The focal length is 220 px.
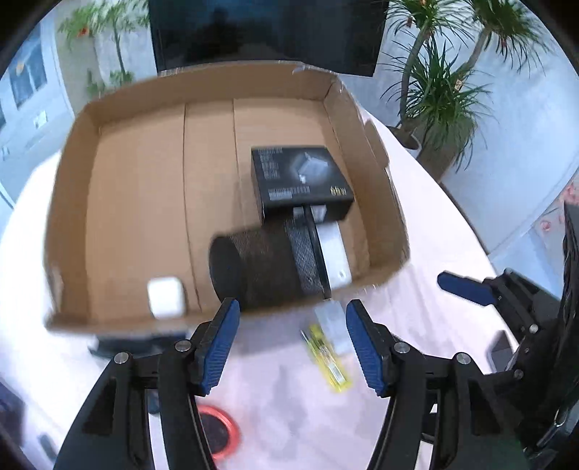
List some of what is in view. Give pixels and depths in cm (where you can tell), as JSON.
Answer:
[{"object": "red ring", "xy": [216, 434]}, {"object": "black charger box", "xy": [302, 180], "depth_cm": 22.5}, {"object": "clear little box", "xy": [331, 321]}, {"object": "cardboard carton", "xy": [383, 202], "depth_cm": 26.8}, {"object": "flat white box", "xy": [333, 253]}, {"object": "yellow packet", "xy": [329, 361], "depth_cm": 23.8}]

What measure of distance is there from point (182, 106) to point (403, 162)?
1.586ft

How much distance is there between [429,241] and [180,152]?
429mm

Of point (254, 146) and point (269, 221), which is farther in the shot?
point (254, 146)

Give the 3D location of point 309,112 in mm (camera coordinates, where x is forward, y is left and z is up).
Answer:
(320, -34, 213)

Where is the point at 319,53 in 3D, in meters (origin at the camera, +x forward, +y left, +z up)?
(0.771, -0.148, 0.901)

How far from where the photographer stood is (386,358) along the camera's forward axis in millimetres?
70

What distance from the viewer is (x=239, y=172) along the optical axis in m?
0.276

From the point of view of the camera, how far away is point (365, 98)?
122.6 centimetres

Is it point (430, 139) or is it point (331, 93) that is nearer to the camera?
point (331, 93)

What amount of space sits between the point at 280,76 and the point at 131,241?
311mm

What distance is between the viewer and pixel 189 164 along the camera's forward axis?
26.2 cm

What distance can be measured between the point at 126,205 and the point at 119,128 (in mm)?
143

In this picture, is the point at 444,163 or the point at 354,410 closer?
the point at 354,410

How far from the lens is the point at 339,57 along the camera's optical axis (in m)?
0.799

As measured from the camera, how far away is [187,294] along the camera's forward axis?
235 mm

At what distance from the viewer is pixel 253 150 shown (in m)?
0.241

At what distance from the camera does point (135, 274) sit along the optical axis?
0.223 metres
